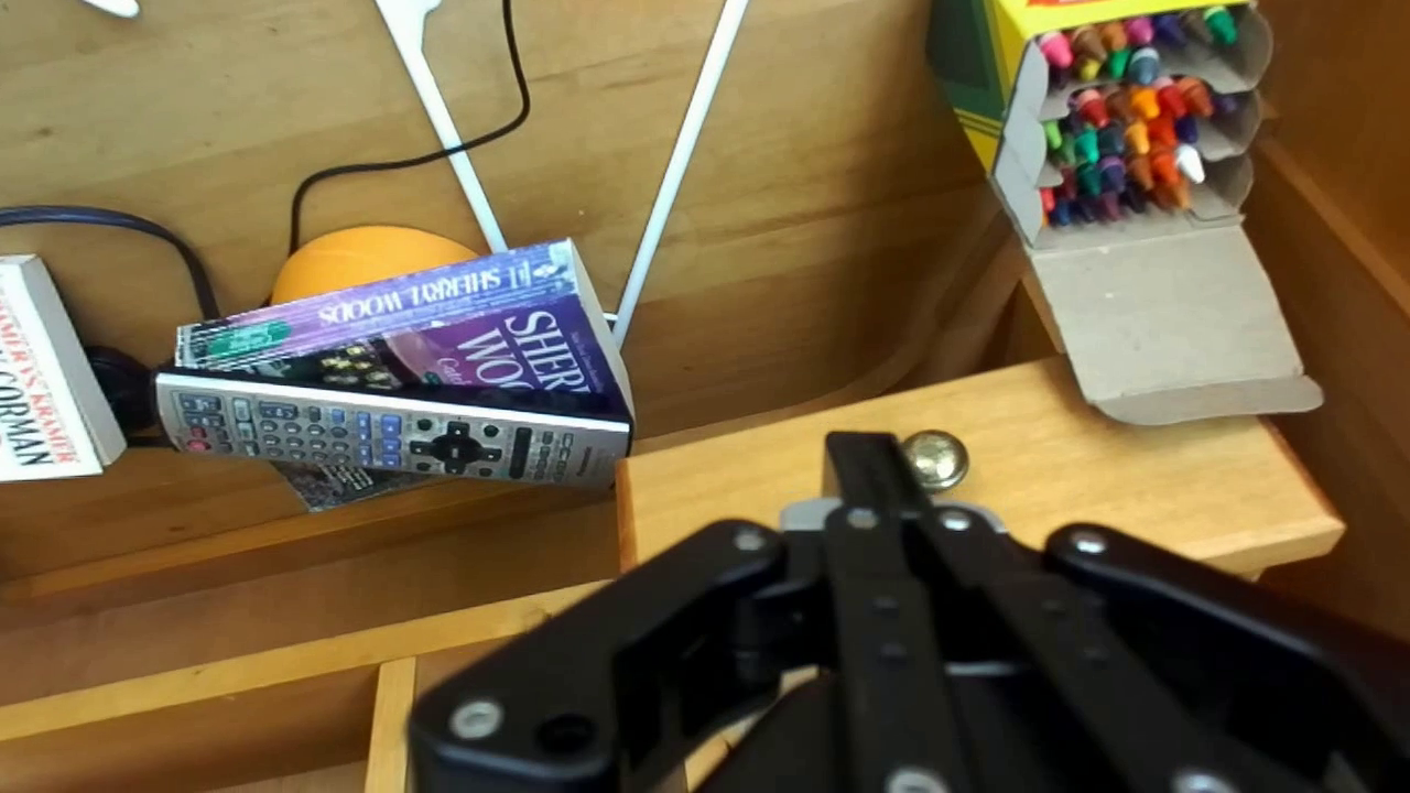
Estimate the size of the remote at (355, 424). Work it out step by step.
Physical span ≈ 19.0 cm
Edges: (158, 411), (629, 443)
Apparent span = √((629 - 158)² + (443 - 411)²) = 472 px
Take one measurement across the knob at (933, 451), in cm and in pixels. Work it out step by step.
Physical span ≈ 2.0 cm
Edges: (924, 431), (952, 488)
Apparent span = √((952 - 924)² + (488 - 431)²) = 64 px
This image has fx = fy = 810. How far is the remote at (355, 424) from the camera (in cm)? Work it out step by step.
Depth = focal length × physical span / apparent span = 810 × 19.0 / 472 = 32.6 cm
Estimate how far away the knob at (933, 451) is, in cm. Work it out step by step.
Depth = focal length × physical span / apparent span = 810 × 2.0 / 64 = 25.3 cm
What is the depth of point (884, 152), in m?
0.391
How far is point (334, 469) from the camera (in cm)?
39.2
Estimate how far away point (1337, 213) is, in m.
0.361
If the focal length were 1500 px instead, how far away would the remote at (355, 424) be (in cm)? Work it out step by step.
Depth = focal length × physical span / apparent span = 1500 × 19.0 / 472 = 60.4 cm
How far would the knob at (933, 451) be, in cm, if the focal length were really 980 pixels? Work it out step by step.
Depth = focal length × physical span / apparent span = 980 × 2.0 / 64 = 30.6 cm
